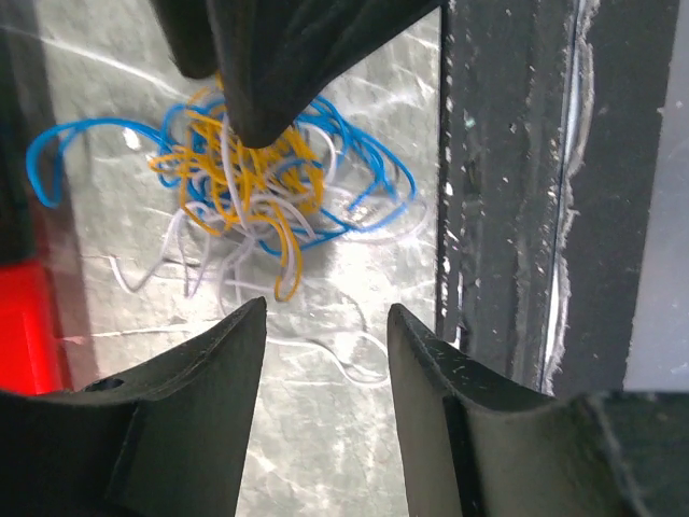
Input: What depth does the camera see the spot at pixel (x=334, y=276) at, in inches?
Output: Approximately 8.0 inches.
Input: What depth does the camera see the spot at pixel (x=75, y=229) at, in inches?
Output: Approximately 6.9 inches.
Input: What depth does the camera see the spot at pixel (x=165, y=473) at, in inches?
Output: Approximately 2.7 inches.
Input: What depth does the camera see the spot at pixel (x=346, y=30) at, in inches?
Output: Approximately 4.2 inches.
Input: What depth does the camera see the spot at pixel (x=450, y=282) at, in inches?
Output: Approximately 8.5 inches.
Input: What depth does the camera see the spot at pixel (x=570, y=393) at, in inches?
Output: Approximately 9.6 inches.
